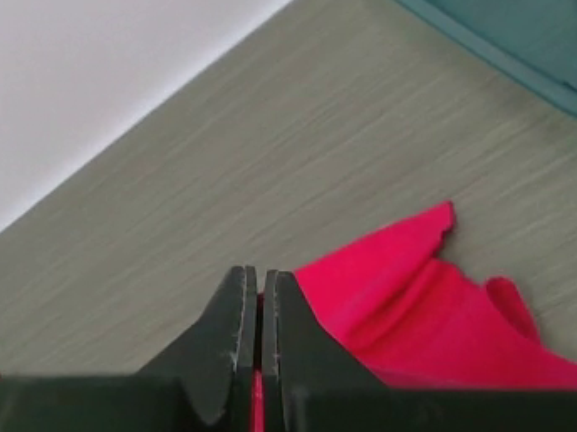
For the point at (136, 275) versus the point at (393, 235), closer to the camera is the point at (393, 235).
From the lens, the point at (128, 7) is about 68.1 centimeters away.
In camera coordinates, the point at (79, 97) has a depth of 77.0 centimeters.
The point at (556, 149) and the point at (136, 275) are 44.6 centimeters apart.
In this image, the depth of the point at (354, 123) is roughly 60.9 centimeters.
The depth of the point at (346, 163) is 60.2 centimeters.
